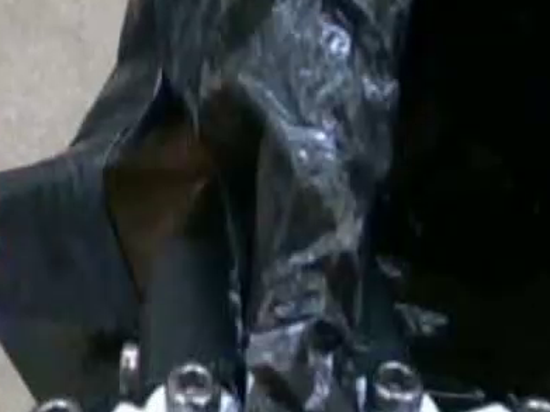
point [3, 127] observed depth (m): 0.495
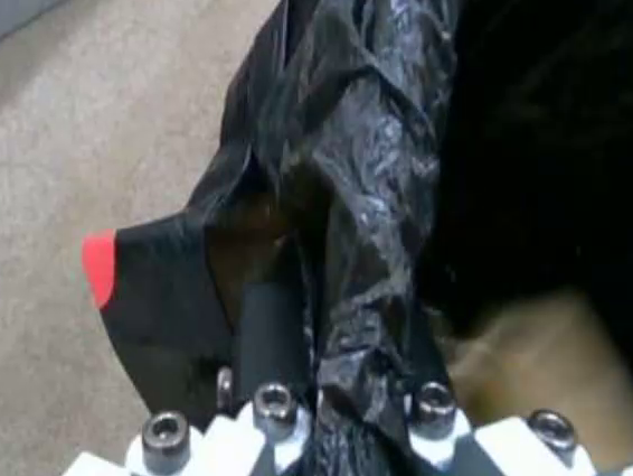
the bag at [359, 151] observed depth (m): 0.108
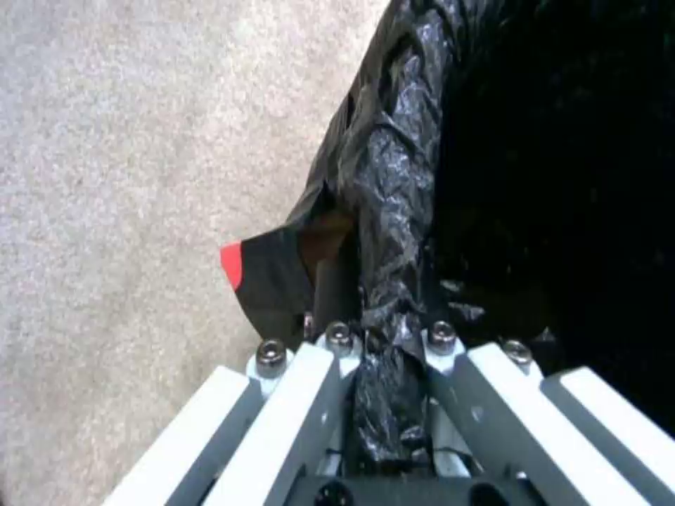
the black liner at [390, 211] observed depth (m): 0.102
